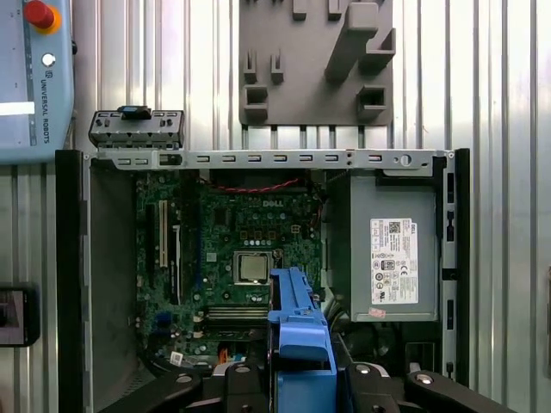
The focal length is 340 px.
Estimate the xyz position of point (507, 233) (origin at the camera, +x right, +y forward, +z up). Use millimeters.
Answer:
(321, 467, -32)

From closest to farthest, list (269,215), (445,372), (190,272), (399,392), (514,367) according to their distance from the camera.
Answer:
(399,392), (445,372), (190,272), (269,215), (514,367)

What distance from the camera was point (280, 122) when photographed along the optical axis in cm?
45.5

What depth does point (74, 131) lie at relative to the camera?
1.511 ft

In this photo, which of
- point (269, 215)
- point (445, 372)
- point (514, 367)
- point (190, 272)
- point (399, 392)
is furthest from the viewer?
point (514, 367)

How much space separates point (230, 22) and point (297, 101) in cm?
14.4

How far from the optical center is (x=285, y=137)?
18.18 inches

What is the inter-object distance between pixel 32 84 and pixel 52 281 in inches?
10.21

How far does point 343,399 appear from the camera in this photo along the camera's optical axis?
109 millimetres

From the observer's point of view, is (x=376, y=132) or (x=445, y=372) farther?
(x=376, y=132)

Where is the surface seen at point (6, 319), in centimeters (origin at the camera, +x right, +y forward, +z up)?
(-36.0, 45.0, -14.6)

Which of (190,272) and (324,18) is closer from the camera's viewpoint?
(190,272)

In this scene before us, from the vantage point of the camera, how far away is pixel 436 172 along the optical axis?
0.296m

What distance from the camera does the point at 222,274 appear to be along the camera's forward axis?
1.462 ft

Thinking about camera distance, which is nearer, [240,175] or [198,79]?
[240,175]

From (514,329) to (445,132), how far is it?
0.290 metres

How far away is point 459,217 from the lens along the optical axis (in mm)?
295

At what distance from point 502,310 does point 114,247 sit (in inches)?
20.05

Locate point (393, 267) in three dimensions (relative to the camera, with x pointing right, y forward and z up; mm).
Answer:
(107, 307, -51)

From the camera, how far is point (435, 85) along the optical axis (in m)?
0.465

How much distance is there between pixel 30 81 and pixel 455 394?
53.1 centimetres

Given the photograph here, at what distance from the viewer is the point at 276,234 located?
0.445 meters

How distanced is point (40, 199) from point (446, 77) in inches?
22.94
